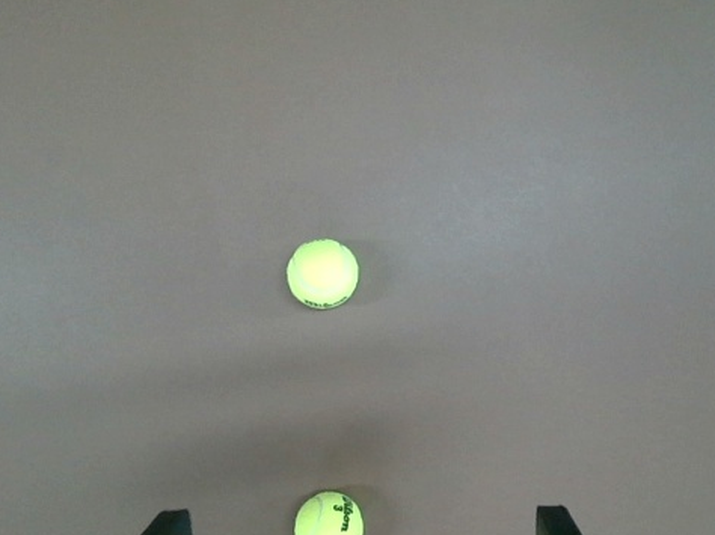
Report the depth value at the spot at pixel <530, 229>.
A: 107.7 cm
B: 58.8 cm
B
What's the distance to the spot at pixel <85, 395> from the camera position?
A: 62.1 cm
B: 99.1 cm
A
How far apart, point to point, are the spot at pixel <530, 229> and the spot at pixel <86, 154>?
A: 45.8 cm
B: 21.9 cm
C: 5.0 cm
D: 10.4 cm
A
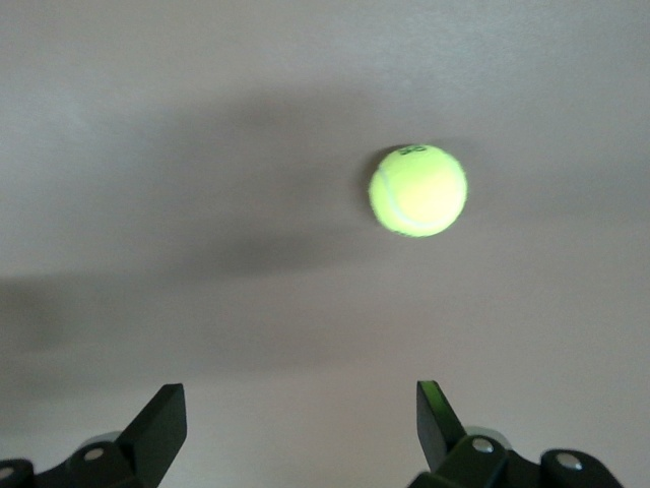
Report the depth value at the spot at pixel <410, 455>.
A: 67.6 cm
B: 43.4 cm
B
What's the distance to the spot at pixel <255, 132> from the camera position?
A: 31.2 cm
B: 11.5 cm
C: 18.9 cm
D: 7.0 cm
A
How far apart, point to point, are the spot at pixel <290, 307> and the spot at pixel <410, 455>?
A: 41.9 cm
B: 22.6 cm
B
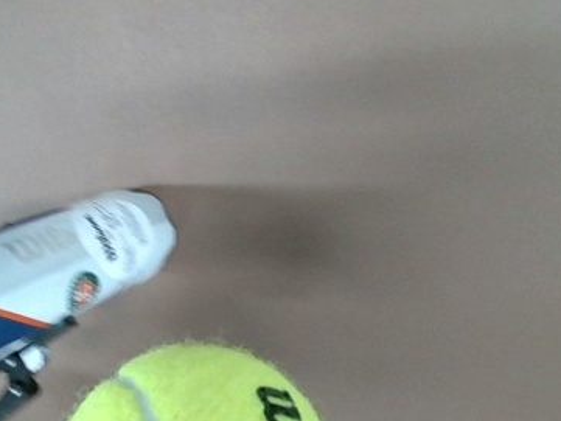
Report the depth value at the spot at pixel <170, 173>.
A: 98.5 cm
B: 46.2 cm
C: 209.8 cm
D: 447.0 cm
B
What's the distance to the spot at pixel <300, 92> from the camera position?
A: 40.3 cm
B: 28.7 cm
A
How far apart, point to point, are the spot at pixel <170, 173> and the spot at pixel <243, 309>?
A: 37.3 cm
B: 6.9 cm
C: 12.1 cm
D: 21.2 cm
C
